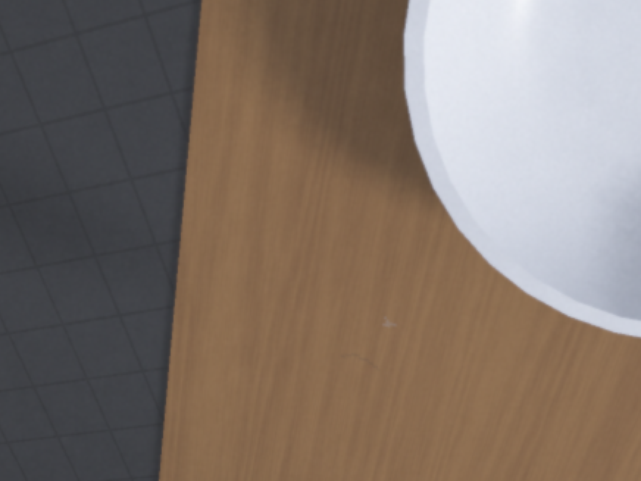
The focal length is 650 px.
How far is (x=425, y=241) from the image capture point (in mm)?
134

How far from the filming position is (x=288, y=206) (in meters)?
0.138

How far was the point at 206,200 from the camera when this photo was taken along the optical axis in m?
0.141

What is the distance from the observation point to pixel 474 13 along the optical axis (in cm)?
10.4

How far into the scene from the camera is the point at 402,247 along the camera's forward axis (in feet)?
0.446

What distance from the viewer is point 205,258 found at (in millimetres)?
147

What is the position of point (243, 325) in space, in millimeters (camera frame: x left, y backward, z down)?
(18, -152, 19)

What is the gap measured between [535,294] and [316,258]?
50mm

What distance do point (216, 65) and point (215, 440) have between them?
93 millimetres

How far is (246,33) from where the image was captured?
12.5 centimetres

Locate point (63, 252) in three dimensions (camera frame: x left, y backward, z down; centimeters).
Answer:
(5.9, -15.6, 0.3)

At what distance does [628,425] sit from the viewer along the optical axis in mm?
141

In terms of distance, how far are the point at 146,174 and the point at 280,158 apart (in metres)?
0.031
